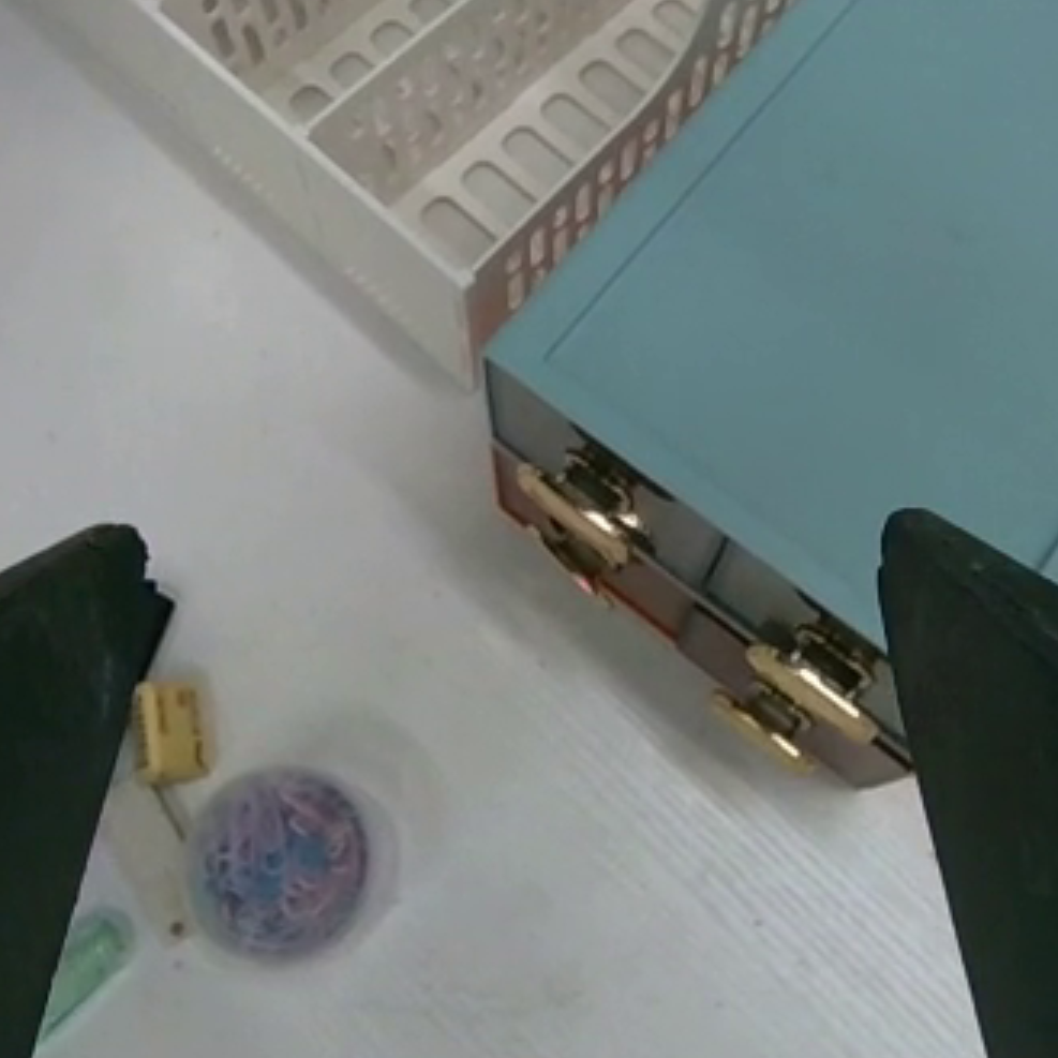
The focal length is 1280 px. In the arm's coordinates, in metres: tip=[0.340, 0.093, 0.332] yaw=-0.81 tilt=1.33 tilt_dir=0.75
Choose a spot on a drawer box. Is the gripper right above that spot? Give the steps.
Drawer box: at (959, 258)
Spot straight below the gripper: (512, 840)
Gap right in the image: about 0.123 m
Gap up in the image: about 0.135 m
Image right, in the arm's axes = (cos(yaw), sin(yaw)) = (cos(-0.81), sin(-0.81)) = (0.689, -0.724)
Image up, in the arm's axes = (-sin(yaw), cos(yaw)) = (0.724, 0.689)
Move = gap right * image right + gap up * image up = 0.123 * (0.689, -0.724) + 0.135 * (0.724, 0.689) = (0.182, 0.004) m
New position = tip + move = (0.340, 0.093) + (0.182, 0.004) = (0.522, 0.097) m
Length of the move = sqrt(0.182^2 + 0.004^2) = 0.182 m
Lined up (within 0.02 m)? 0.182 >= 0.02, so no
